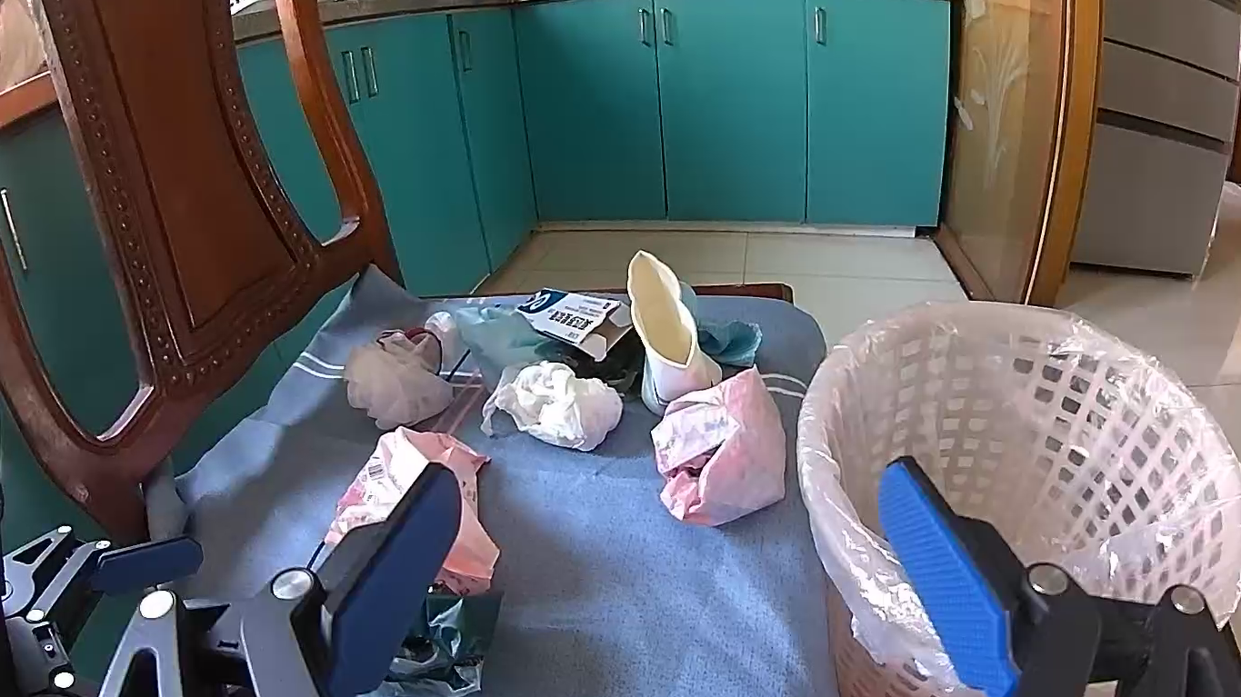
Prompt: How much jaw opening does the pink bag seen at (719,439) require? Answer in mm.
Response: About 65 mm.

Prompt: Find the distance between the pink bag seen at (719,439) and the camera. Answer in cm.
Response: Estimated at 26 cm.

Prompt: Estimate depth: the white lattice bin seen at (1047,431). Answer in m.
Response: Roughly 0.35 m from the viewpoint.

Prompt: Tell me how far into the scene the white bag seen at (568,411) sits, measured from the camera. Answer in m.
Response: Roughly 0.31 m from the viewpoint.

